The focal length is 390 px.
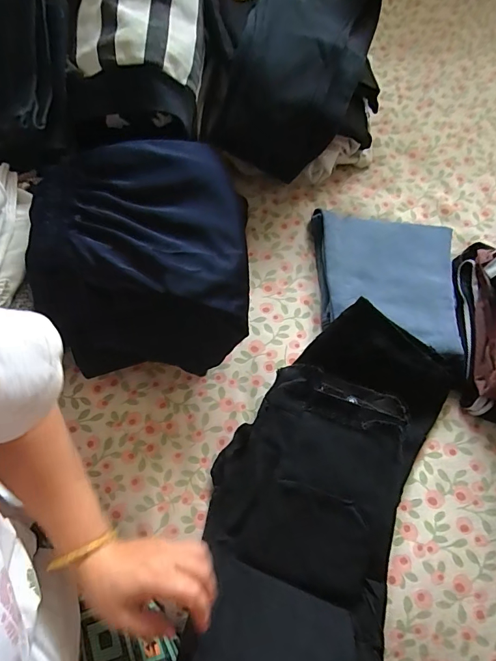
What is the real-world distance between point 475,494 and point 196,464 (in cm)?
35.4

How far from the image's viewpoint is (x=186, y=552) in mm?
351

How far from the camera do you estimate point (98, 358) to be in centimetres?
48.1

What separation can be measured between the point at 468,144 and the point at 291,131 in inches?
13.19

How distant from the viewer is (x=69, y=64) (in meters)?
0.513

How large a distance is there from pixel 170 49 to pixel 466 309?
1.747 feet

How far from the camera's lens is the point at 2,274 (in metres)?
0.454

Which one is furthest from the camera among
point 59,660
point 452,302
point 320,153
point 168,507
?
point 320,153

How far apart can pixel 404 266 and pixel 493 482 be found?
0.310 metres

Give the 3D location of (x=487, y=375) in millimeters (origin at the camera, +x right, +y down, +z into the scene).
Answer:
(307, 61, 526)

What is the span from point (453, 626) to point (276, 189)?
63.8 cm

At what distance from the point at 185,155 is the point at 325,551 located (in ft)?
1.676

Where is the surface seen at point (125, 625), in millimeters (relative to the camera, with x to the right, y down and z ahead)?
(-105, 252, 314)

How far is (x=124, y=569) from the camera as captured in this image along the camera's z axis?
0.324 meters

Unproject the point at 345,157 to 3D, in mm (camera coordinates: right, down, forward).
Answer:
(159, -287, 684)

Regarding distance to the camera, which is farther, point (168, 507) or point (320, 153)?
point (320, 153)

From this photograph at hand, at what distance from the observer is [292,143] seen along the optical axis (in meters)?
0.615

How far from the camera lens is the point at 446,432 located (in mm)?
533

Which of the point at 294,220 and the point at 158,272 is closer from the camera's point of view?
the point at 158,272

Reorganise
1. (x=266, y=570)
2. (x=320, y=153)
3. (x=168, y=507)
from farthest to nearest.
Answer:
(x=320, y=153) → (x=168, y=507) → (x=266, y=570)

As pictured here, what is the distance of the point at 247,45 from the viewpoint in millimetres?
547

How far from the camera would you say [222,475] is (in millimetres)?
491
